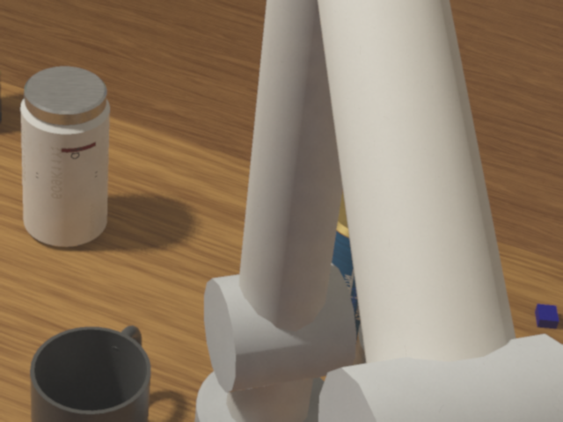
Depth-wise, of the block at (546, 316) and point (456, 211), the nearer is point (456, 211).
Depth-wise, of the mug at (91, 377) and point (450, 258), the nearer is point (450, 258).
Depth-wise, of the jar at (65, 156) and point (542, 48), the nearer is the jar at (65, 156).
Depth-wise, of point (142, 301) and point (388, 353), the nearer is point (388, 353).
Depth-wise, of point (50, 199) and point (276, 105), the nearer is point (276, 105).
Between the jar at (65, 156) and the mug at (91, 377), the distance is 8.1 inches.
